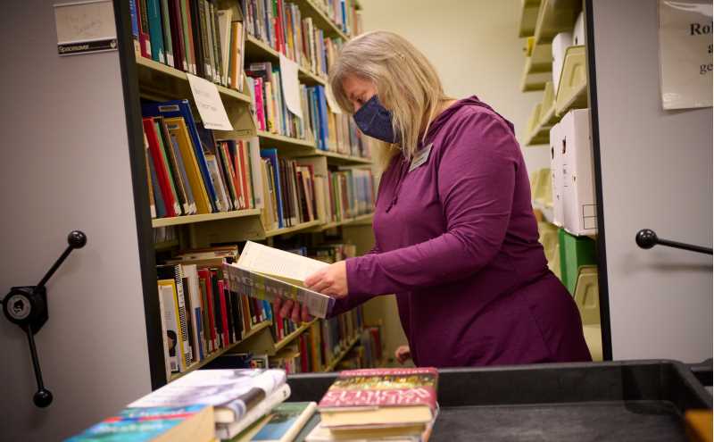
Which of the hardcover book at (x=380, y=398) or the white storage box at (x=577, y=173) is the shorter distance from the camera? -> The hardcover book.
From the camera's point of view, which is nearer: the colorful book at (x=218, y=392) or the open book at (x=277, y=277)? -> The colorful book.
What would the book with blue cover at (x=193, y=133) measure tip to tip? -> ~0.29 m.
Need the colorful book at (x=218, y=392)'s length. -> ~0.24 m.
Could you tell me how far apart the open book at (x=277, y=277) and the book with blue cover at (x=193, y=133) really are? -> ~0.64 m.
